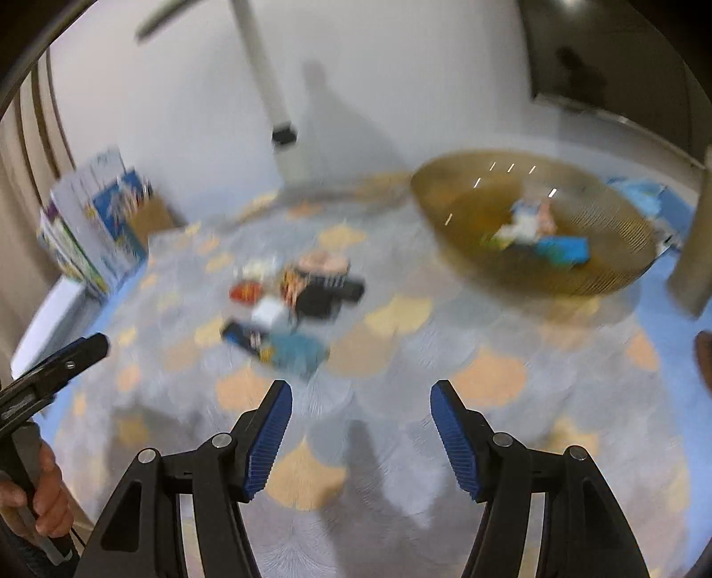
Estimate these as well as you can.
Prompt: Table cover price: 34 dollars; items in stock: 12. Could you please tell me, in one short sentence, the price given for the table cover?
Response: The table cover's price is 34 dollars.

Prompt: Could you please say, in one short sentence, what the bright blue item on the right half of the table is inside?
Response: The bright blue item is inside a large gold-coloured bowl.

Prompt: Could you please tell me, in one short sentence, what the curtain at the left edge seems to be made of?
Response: The curtain seems to be made of fabric.

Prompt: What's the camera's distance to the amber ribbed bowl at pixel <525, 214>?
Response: 187 mm

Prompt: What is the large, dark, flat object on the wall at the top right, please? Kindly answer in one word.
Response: Screen

